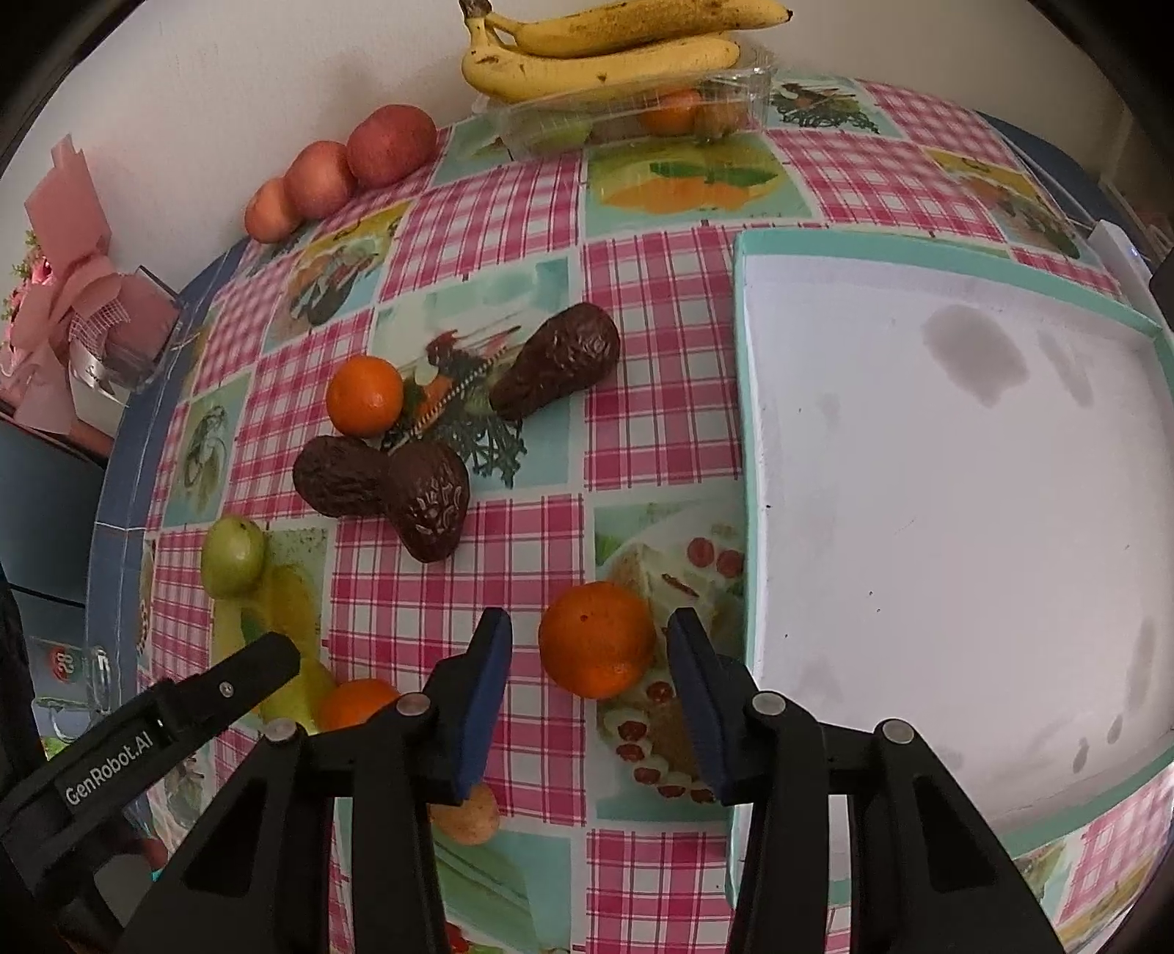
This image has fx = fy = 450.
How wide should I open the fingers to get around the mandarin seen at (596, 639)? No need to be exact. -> Looks like 4 centimetres.
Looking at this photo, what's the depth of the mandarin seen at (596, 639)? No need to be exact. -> It's roughly 12 centimetres from the lens.
